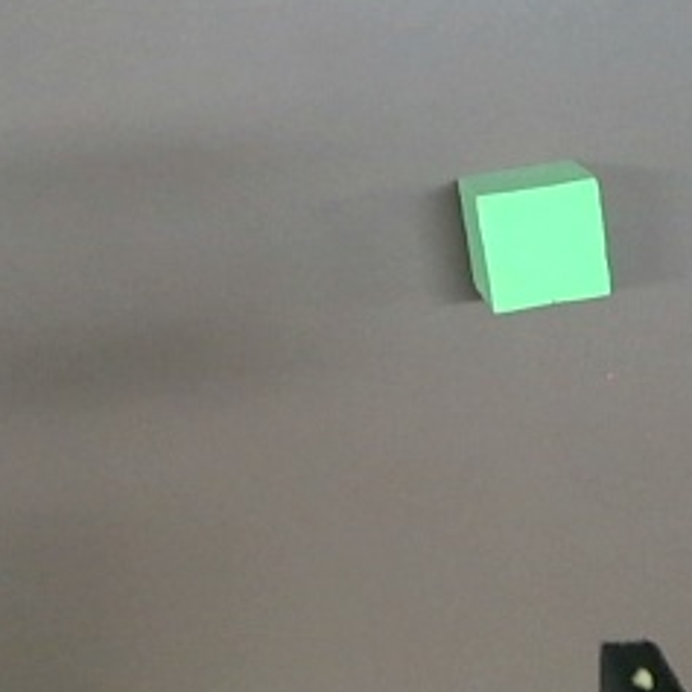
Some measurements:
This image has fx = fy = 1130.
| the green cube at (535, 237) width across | 0.066 m |
